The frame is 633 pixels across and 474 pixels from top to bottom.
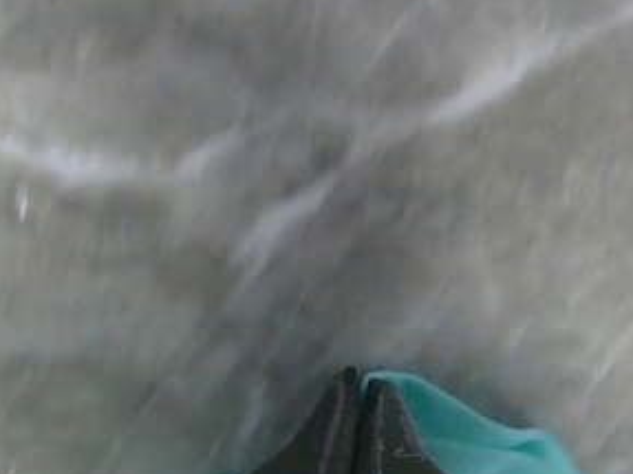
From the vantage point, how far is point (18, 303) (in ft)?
0.441

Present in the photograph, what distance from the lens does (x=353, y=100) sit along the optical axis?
0.139 m

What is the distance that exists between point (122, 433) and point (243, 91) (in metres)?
0.059

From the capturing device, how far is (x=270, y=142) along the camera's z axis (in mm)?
137

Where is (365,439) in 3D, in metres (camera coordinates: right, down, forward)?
(0.007, 0.027, 0.114)

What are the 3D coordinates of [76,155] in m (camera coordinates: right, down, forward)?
(-0.035, -0.012, 0.131)

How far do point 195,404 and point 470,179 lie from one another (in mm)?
60

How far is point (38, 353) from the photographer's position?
0.137 meters

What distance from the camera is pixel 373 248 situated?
0.146 m

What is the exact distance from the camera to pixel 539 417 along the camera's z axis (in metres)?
0.163

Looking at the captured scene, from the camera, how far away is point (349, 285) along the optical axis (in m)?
0.147

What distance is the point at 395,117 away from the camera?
0.141 metres

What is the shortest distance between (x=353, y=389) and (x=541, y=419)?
0.048 m

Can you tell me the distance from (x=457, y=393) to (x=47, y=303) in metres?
0.073

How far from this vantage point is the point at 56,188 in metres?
0.132

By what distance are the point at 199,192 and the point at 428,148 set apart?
0.125 feet

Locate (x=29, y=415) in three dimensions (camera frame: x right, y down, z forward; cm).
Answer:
(-4.5, 2.8, 13.9)
